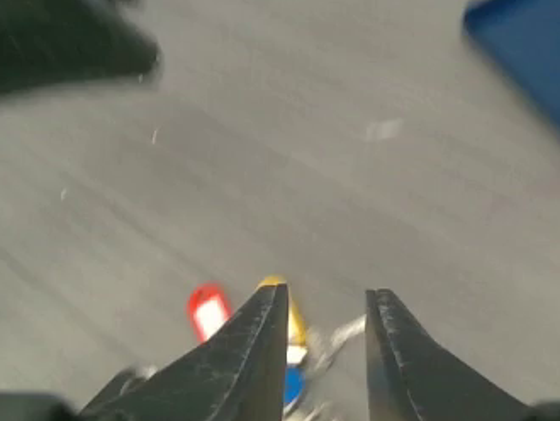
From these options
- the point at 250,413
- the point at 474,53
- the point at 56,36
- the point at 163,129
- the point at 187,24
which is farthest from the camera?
the point at 187,24

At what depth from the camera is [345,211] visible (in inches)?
16.09

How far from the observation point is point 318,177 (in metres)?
0.427

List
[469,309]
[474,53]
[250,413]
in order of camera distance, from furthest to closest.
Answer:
[474,53] > [469,309] > [250,413]

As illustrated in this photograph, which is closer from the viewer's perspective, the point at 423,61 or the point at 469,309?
the point at 469,309

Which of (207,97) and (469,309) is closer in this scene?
(469,309)

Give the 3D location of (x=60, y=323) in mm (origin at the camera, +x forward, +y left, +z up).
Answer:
(416, 134, -69)

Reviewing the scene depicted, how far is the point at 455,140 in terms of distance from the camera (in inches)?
16.42

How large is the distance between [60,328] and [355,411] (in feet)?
0.622

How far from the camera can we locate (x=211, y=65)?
1.648 feet

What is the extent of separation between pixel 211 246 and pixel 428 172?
0.143 metres

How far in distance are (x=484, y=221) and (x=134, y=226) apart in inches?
8.73

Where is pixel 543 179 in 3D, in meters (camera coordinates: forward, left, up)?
(0.388, -0.158, 0.019)

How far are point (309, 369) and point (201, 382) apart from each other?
28.2 centimetres

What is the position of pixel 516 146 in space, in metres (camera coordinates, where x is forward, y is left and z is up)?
(0.403, -0.147, 0.040)

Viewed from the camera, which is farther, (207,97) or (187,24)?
(187,24)

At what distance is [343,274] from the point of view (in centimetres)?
38.7

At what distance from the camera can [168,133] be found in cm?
47.6

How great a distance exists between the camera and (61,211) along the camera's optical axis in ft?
1.515

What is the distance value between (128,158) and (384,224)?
18.9 centimetres

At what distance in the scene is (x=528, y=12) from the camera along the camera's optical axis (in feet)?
1.495

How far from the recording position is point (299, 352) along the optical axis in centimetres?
36.4

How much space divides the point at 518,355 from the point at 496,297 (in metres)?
0.034
